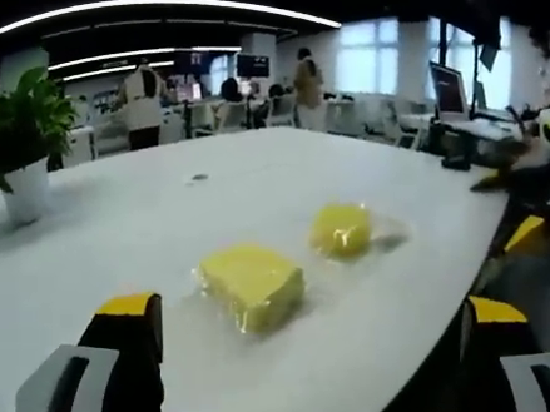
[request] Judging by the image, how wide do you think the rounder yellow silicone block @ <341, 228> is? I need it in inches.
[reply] It's about 3.1 in across.
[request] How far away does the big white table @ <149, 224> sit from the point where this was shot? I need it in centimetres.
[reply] Its depth is about 38.5 cm.
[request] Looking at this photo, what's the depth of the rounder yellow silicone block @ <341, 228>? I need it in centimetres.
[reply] Roughly 32.9 cm.
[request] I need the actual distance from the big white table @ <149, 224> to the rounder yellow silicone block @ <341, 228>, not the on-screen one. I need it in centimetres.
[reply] My estimate is 31.9 cm.
